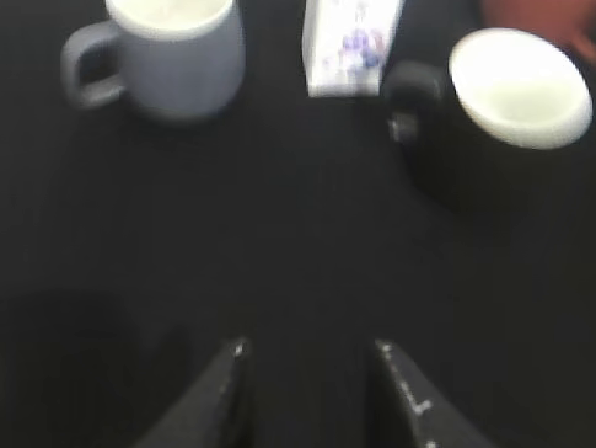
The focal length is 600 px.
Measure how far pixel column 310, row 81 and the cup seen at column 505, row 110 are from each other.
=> 15.0 centimetres.
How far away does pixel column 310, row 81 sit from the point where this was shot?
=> 45.3 centimetres.
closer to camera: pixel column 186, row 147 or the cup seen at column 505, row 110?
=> The cup seen at column 505, row 110.
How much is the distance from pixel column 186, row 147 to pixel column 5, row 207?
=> 12.1 centimetres.
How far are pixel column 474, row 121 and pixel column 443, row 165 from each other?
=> 4.4 centimetres.
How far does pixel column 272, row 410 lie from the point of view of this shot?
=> 33.6 centimetres.
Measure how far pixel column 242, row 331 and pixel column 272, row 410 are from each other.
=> 4.9 centimetres.
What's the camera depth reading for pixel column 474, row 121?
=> 35.4 centimetres.
